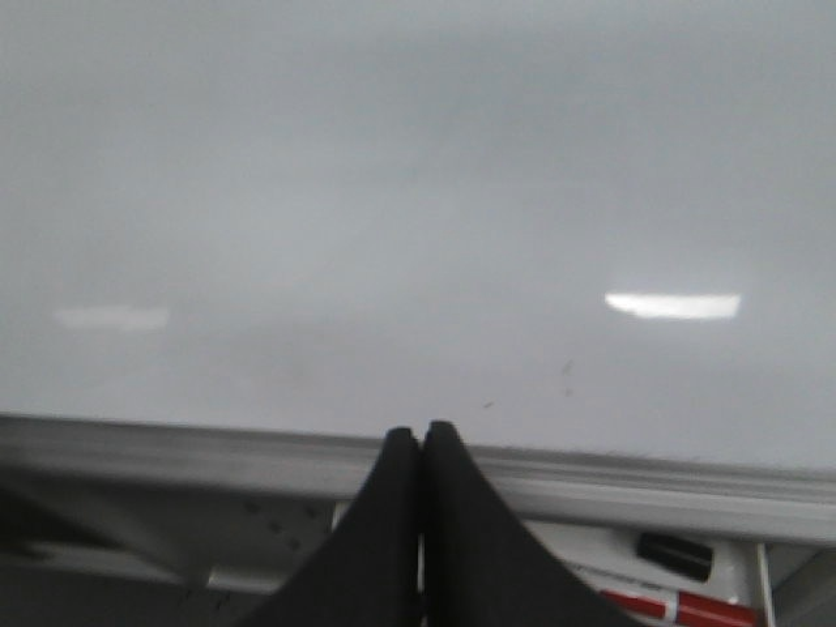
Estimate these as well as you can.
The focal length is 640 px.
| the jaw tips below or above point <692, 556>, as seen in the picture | above |
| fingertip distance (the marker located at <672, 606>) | 23.7 cm |
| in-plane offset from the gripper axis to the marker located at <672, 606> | right 11.5 cm and down 16.4 cm |
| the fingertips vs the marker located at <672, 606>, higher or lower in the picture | higher |
